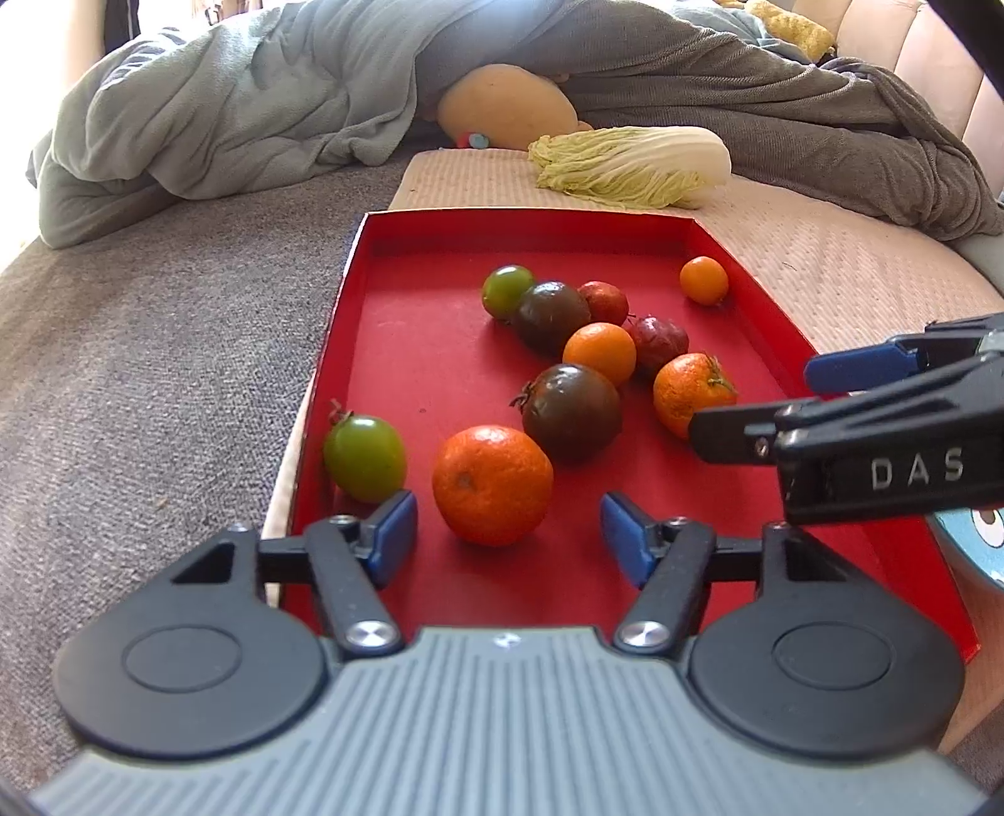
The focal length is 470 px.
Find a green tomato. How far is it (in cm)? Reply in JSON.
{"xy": [364, 449], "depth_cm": 15.4}
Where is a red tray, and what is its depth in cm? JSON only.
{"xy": [413, 352], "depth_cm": 23.5}
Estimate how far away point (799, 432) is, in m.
0.091
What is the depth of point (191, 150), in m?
0.370
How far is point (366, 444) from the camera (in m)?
0.154
